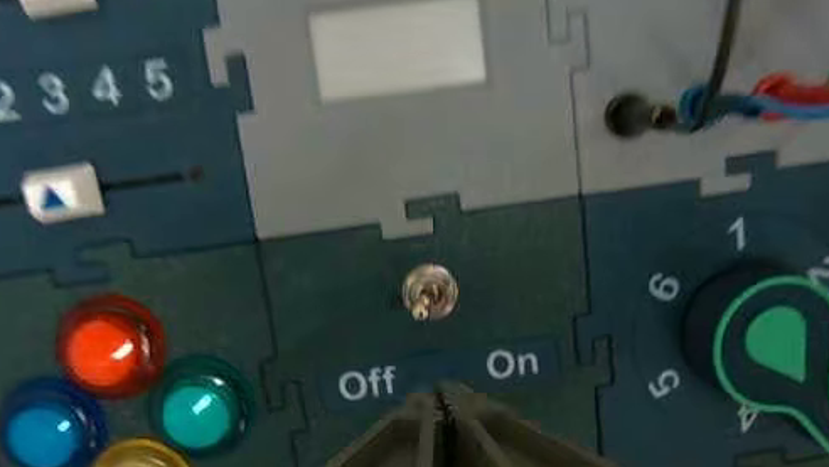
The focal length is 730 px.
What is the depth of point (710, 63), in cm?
21.9
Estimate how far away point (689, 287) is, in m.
0.234
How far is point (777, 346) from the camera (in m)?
0.218
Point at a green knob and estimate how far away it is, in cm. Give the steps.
Position in the image: (775, 344)
Edge pixels: (754, 410), (824, 287)
Apparent size = sqrt((824 - 754)^2 + (410 - 287)^2) = 142 px
True size ≈ 4.2 cm
Distance = focal length * true size / apparent size = 730 * 4.2 / 142 = 21.6 cm
